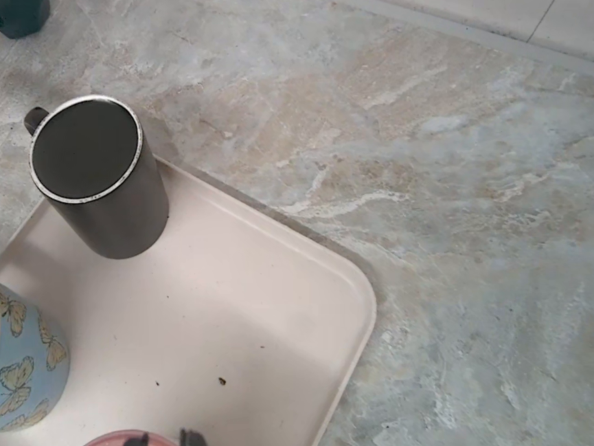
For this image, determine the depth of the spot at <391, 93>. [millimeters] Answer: Depth: 429 mm.
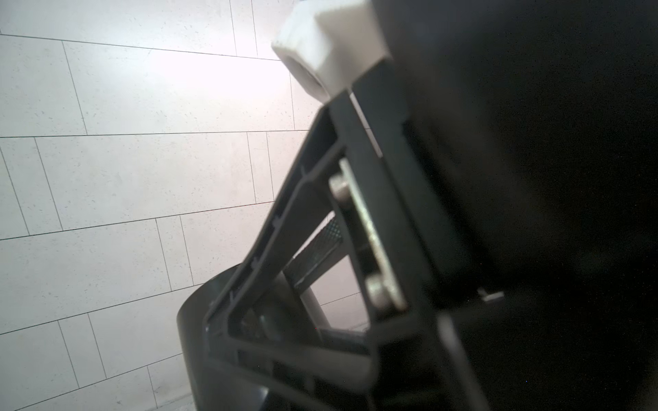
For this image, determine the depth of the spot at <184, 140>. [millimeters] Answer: Depth: 407 mm.
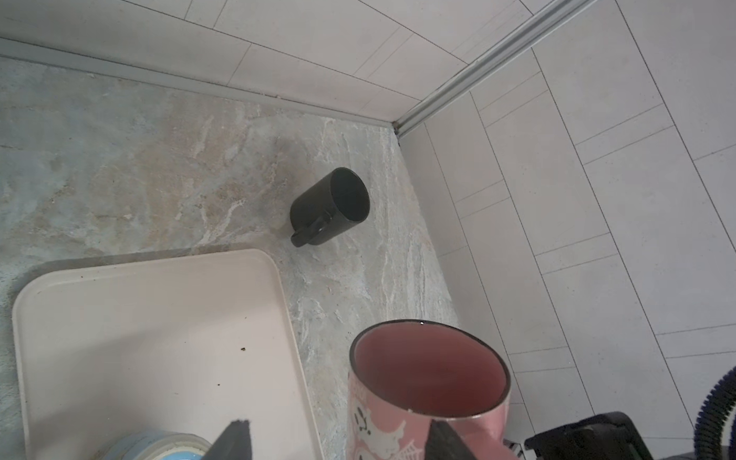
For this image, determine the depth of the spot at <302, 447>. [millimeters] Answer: Depth: 427 mm.
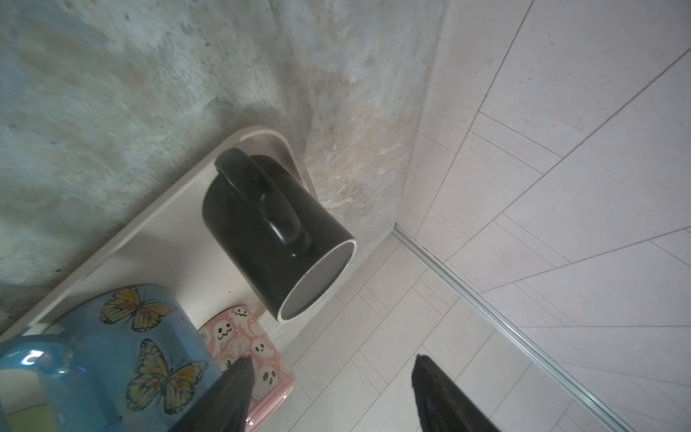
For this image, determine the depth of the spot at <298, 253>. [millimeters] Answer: Depth: 146 mm.
